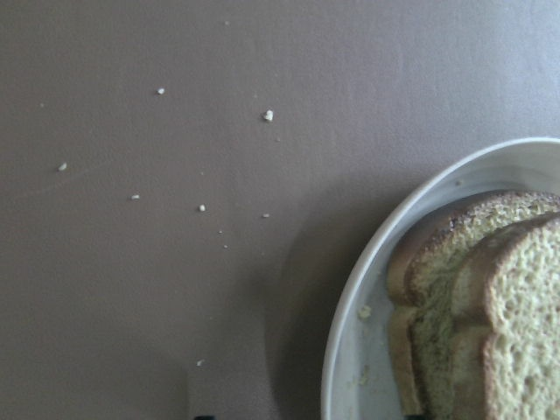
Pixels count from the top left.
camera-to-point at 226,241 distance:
15.9 centimetres.
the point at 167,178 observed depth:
15.0 centimetres.
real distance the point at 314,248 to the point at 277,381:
5.8 centimetres.
